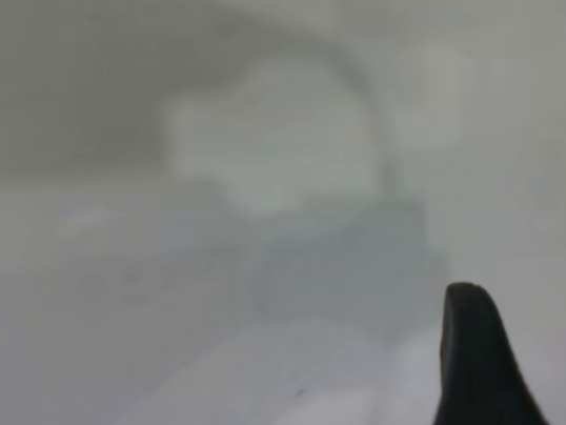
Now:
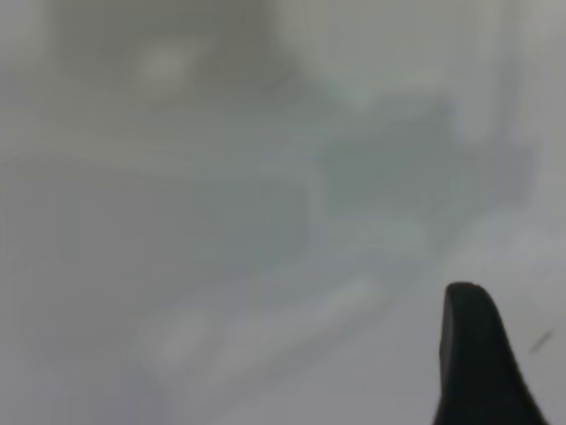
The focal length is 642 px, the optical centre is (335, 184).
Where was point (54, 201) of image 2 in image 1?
out of view
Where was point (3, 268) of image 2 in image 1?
out of view
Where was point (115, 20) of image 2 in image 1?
out of view
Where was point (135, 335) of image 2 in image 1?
out of view
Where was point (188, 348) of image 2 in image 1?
out of view
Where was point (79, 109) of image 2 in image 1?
out of view
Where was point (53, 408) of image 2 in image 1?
out of view
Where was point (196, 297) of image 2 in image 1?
out of view
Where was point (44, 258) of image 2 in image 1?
out of view
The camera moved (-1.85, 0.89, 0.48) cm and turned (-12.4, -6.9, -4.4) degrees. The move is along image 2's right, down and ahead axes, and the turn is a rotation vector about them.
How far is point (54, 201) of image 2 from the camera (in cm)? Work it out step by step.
In image 1: out of view, so can't triangulate
Depth by eye ≈ 15.5 cm
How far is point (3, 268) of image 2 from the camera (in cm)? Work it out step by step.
In image 1: out of view, so can't triangulate
Depth by eye ≈ 15.8 cm
